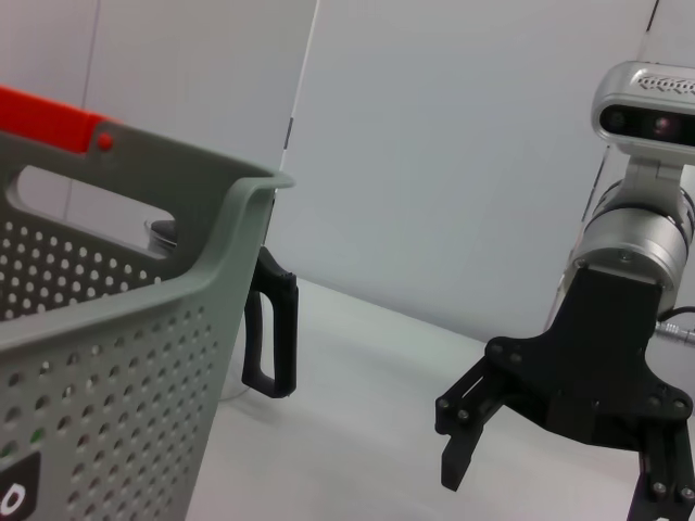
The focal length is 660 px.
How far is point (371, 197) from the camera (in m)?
0.859
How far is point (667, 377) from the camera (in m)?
0.784
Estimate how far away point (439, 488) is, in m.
0.458
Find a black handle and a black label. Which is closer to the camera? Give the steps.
Black handle: at (274, 281), depth ≈ 46.4 cm
Black label: at (20, 478), depth ≈ 18.5 cm
Comparison: 18.5 < 46.4
Closer: black label
